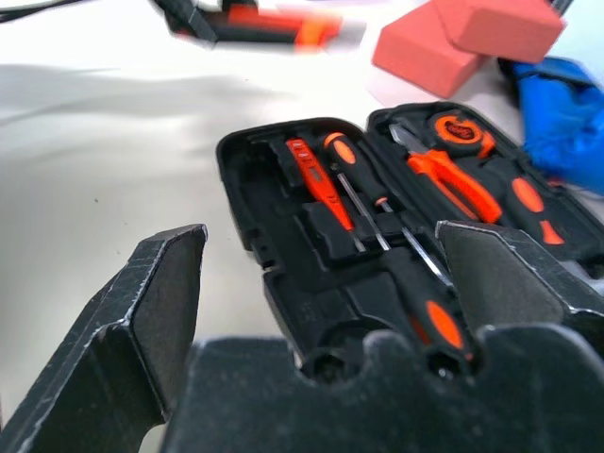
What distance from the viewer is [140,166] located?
294 mm

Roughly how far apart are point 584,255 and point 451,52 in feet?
0.851

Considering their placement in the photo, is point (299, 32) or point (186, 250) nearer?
point (186, 250)

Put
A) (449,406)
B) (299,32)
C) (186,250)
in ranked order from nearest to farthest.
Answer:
1. (449,406)
2. (186,250)
3. (299,32)

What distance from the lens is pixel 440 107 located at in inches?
14.77

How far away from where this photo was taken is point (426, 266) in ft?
0.844

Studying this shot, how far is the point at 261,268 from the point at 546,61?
42.1 cm

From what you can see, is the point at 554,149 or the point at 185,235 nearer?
the point at 185,235

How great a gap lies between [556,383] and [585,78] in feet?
1.660

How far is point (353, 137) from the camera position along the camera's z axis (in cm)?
33.2

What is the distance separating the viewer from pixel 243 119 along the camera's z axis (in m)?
0.355

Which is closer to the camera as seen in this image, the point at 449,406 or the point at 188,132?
the point at 449,406

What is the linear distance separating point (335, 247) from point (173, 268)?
187 mm

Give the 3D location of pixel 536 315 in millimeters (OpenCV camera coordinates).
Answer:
(40, 16, 63)

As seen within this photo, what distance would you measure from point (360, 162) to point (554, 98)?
23.5cm

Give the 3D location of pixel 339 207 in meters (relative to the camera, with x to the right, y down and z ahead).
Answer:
(0.028, -0.011, 0.278)

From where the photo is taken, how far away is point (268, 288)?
0.221m

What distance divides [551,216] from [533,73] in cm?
21.1

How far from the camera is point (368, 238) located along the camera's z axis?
265 millimetres

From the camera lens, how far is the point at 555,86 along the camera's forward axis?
0.392 metres

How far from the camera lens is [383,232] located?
10.58 inches

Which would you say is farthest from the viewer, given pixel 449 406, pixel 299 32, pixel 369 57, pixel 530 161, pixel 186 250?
pixel 369 57

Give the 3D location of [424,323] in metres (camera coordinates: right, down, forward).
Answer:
(0.075, 0.061, 0.227)
